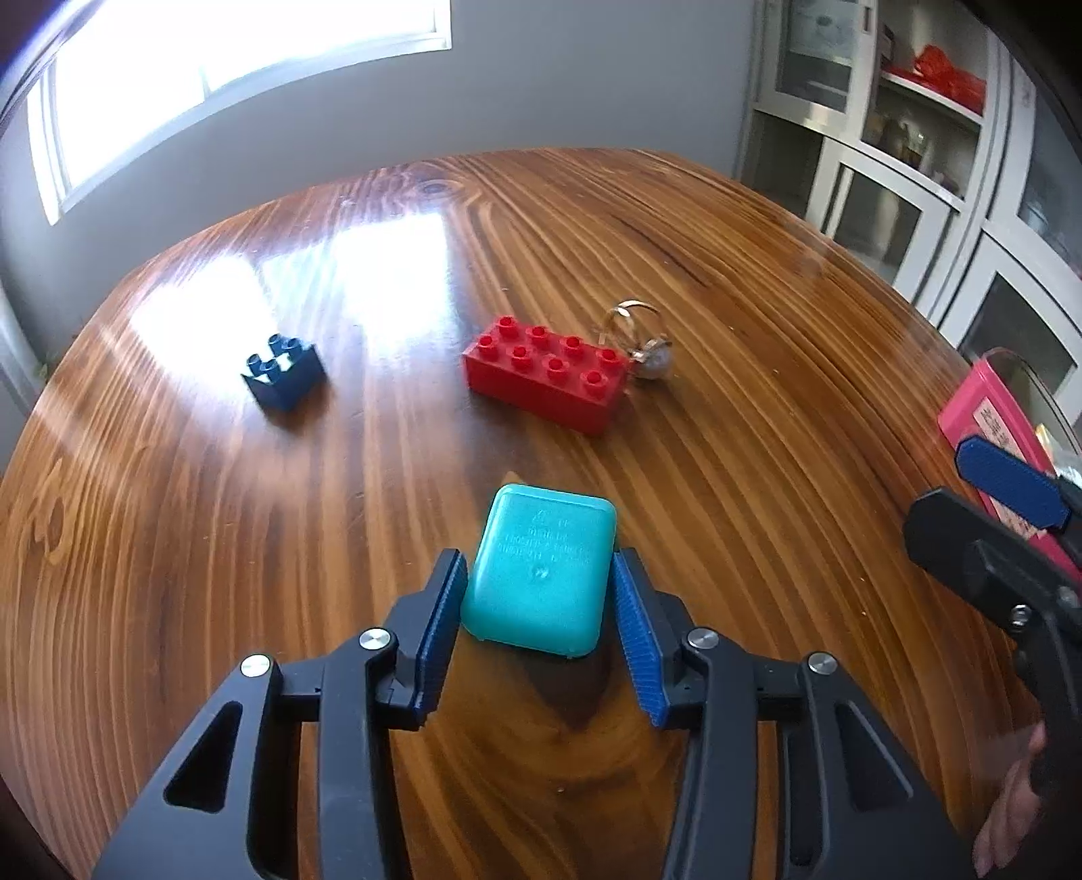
<question>Check whether the width of the teal case is under 1.9 inches.</question>
<answer>yes</answer>
<question>Out of the teal case and the glossy wooden table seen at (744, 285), which one is the farther away?</question>
<answer>the glossy wooden table</answer>
<question>How far from the glossy wooden table is the red brick seen at (545, 383)? No need to be exact. Write numbers in words.</question>
<answer>eight inches</answer>
<question>Give the depth of the red brick relative to the camera. No need to be exact. Write numbers in words.</question>
<answer>six inches</answer>
